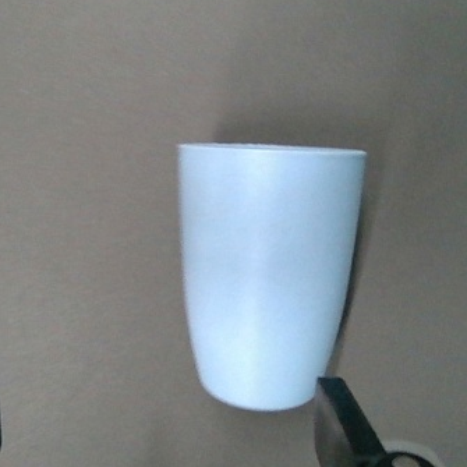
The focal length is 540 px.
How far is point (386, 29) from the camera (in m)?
0.260
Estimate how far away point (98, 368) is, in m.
0.271
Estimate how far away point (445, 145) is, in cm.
25.9
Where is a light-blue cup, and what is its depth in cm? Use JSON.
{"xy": [269, 211], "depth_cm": 19.8}
